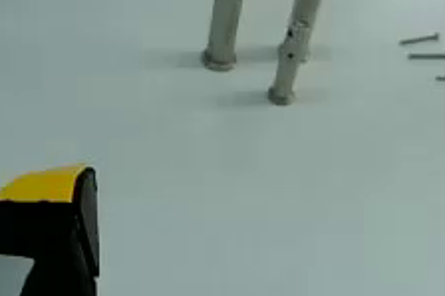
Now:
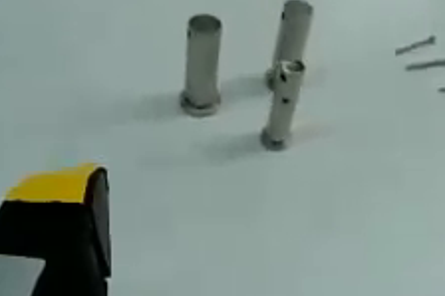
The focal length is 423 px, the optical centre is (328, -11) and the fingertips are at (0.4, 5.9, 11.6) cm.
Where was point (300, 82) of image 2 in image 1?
[306, 42]
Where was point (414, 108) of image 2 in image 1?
[413, 93]
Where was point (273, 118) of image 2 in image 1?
[279, 75]
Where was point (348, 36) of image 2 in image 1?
[361, 31]
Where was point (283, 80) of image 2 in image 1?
[289, 36]
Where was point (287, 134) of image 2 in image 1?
[290, 90]
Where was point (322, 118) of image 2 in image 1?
[326, 85]
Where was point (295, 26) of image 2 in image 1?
[307, 0]
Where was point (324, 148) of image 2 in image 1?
[323, 109]
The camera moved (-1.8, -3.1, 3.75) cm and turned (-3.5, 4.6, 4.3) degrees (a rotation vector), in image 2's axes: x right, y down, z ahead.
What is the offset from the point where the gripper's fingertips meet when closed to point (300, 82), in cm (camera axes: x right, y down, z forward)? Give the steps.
Same point in image 1: (306, 42)
Lens distortion: small
Corrected for the turn = (306, 42) rotated by (3.5, -4.6, -4.3) degrees = (275, 19)
Shift in y = 19 - 82 = -63 px
Pixels from centre = 19 - (-11) = 30 px
Depth = (focal length * move down - pixels from centre * move ahead) / shift = (423 * (-3.1) - 30 * 3.75) / (-63) = (-1311.3 - 112.5) / (-63) = -1423.8 / (-63) = 22.6 cm
Right of the camera = (x - centre x) * depth / focal length = (300 - 328) * 22.6 / 423 = -1.5 cm
Down from the camera = (y - centre y) * depth / focal length = (82 - (-11)) * 22.6 / 423 = 5.0 cm
Offset = (right, down, depth) - fingertips = (-1.5, 5.0, 22.6) - (0.4, 5.9, 11.6) = (-1.9, -0.9, 11.0) cm
Between the fingers? no
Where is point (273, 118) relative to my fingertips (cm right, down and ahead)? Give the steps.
Same point in image 1: (279, 75)
Lens distortion: small
Corrected for the turn = (279, 75) rotated by (3.5, -4.6, -4.3) degrees = (251, 54)
Shift in y = 54 - 118 = -64 px
Pixels from centre = 54 - (-11) = 65 px
Depth = (focal length * move down - pixels from centre * move ahead) / shift = (423 * (-3.1) - 65 * 3.75) / (-64) = (-1311.3 - 243.75) / (-64) = -1555.05 / (-64) = 24.3 cm
Right of the camera ~ -3.3 cm
Down from the camera ~ 7.6 cm
Offset = (right, down, depth) - fingertips = (-3.3, 7.6, 24.3) - (0.4, 5.9, 11.6) = (-3.7, 1.7, 12.7) cm
Between the fingers? no
